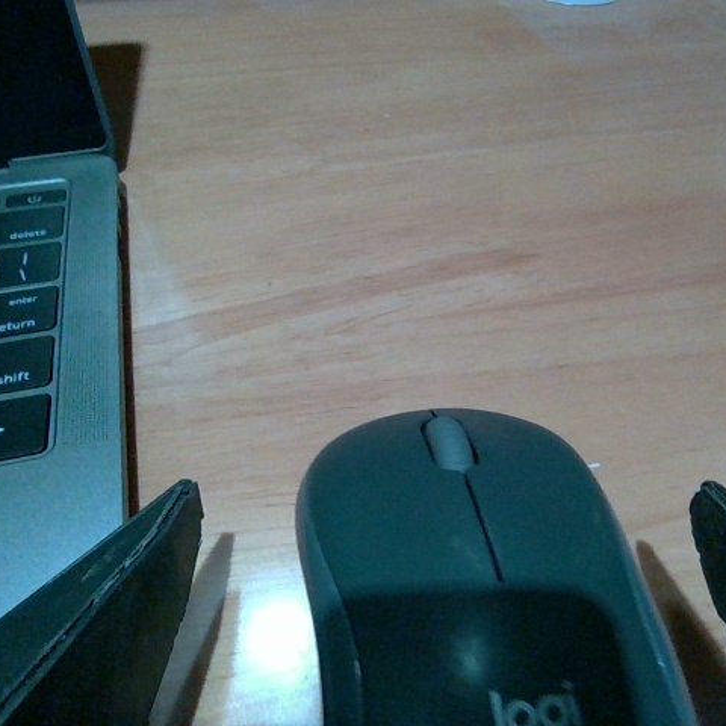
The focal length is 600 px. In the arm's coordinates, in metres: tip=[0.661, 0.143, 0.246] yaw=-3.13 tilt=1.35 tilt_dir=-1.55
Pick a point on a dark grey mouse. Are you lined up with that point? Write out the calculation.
Dark grey mouse: pixel (475, 583)
Spot straight below the gripper: (439, 505)
Error right in the image ≈ 0.005 m
Error up in the image ≈ -0.015 m
Image right, in the arm's axes = (cos(yaw), sin(yaw)) = (cos(-3.13), sin(-3.13)) = (-1.000, -0.012)
Image up, in the arm's axes = (-sin(yaw), cos(yaw)) = (0.012, -1.000)
Move = error right × image right + error up × image up = 0.005 × (-1.000, -0.012) + (-0.015) × (0.012, -1.000) = (-0.005, 0.015) m
New position = tip + move = (0.661, 0.143) + (-0.005, 0.015) = (0.656, 0.158) m
Distance to move = √((-0.005)² + 0.015²) = 0.016 m
Lined up (within 0.02 m)? 0.016 < 0.02, so yes
